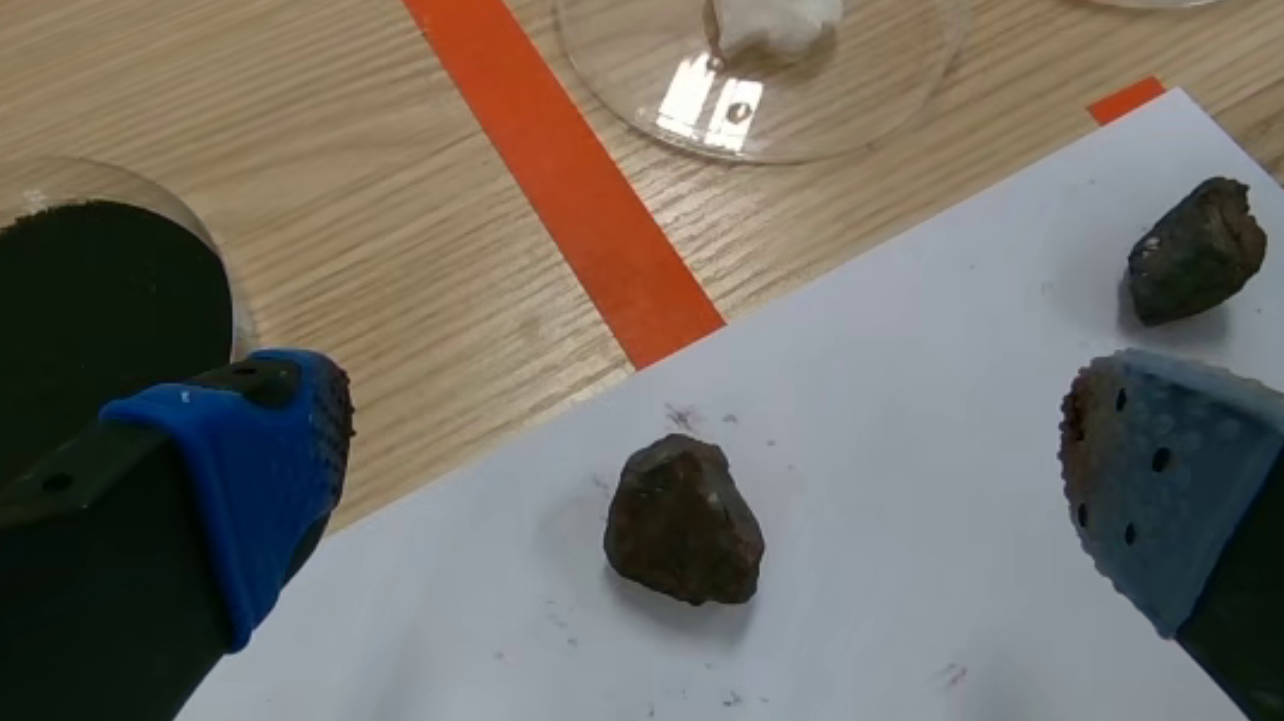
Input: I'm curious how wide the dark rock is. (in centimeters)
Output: 2.5 cm
